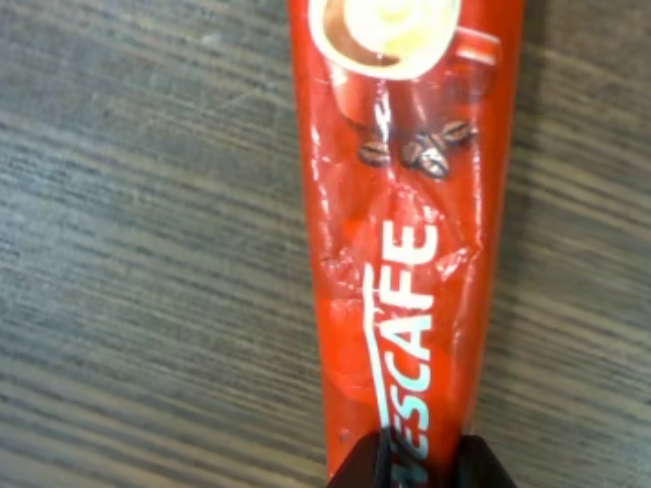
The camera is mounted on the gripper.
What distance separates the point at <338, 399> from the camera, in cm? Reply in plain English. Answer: The estimated depth of the point at <338, 399> from the camera is 8.8 cm.
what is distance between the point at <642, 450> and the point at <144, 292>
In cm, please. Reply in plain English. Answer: The point at <642, 450> and the point at <144, 292> are 8.9 cm apart.
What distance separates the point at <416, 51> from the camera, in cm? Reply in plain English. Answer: From the viewpoint of this photo, the point at <416, 51> is 6.8 cm away.
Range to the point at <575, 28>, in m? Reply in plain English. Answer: From the lens, the point at <575, 28> is about 0.073 m away.
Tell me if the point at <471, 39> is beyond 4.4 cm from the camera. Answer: yes
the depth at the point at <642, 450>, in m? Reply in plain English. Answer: Relative to the camera, the point at <642, 450> sits at a depth of 0.094 m.
